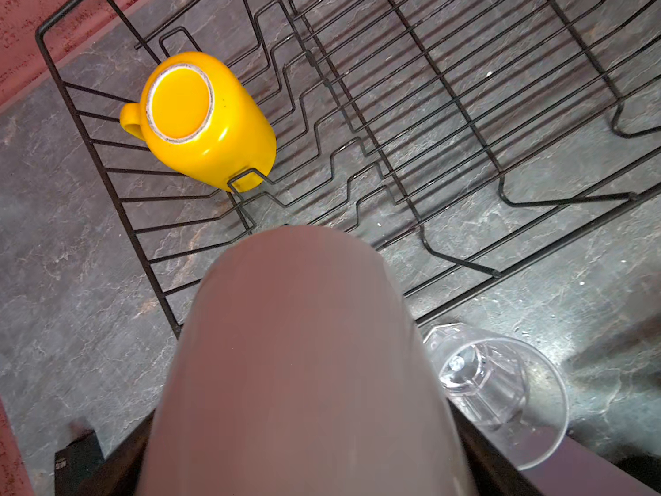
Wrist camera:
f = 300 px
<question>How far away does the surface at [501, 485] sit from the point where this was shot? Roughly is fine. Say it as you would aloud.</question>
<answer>Sixty-seven millimetres.</answer>
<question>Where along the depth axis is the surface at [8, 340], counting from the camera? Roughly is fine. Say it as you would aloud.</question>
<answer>Three hundred thirty millimetres.</answer>
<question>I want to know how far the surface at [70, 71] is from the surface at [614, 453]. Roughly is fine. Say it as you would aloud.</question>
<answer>Six hundred eighty-eight millimetres.</answer>
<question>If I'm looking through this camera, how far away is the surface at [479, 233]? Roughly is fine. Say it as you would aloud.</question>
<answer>Three hundred three millimetres.</answer>
